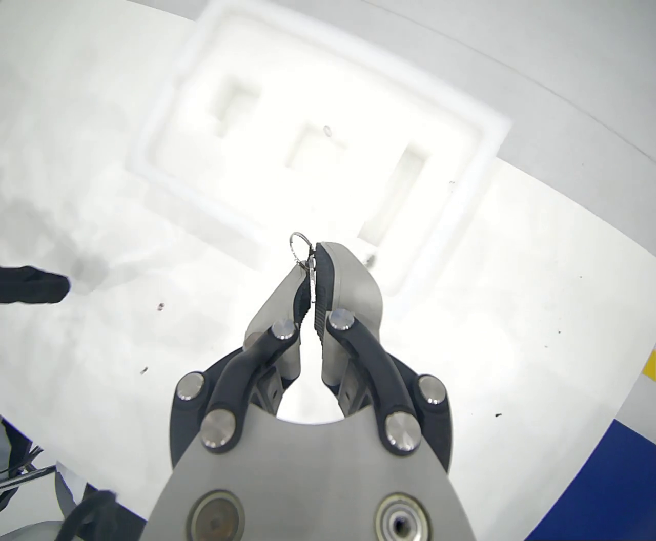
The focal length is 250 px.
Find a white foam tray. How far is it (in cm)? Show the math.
Position in the image: (279, 123)
Endpoints: (167, 78), (458, 226)
Span in pixels = sqrt((458 - 167)**2 + (226 - 78)**2) = 326 px
Physical span ~ 30.2 cm
Depth = focal length * physical span / span in pixels = 250 * 30.2 / 326 = 23.2 cm
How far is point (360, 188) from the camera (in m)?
0.22
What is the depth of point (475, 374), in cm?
25.5
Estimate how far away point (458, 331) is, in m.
0.25
